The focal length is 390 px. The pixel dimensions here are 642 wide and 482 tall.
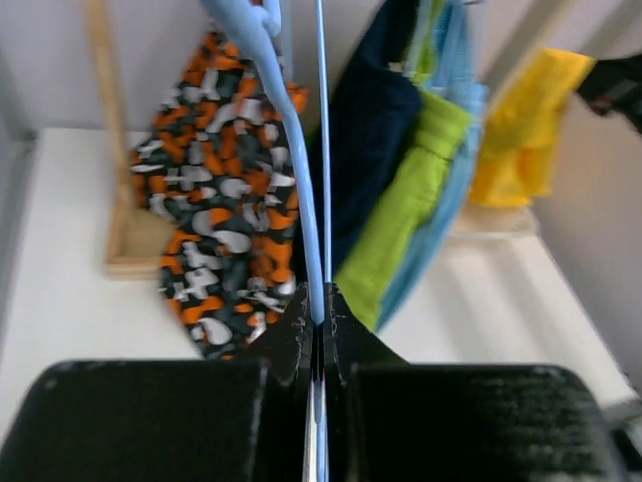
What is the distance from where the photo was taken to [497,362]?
0.743 m

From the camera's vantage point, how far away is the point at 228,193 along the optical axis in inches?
21.23

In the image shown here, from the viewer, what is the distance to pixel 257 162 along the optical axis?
1.435 feet

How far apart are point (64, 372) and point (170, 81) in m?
0.830

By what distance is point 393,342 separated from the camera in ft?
2.295

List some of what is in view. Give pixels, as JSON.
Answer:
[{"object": "wire hanger", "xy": [302, 201]}]

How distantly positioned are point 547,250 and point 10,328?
3.615 feet

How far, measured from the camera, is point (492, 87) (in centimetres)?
56.4

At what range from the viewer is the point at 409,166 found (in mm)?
381

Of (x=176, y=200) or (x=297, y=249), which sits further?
(x=176, y=200)

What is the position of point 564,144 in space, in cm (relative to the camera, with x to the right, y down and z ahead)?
(62.7, -25.6, 100.3)

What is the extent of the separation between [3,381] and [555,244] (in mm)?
1179

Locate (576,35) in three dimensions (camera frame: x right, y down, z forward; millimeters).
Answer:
(580, -473, 881)

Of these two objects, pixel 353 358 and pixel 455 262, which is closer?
pixel 353 358

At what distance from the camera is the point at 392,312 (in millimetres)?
559

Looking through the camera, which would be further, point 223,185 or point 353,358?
point 223,185

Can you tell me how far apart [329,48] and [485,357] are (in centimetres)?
66.8

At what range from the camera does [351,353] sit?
8.2 centimetres
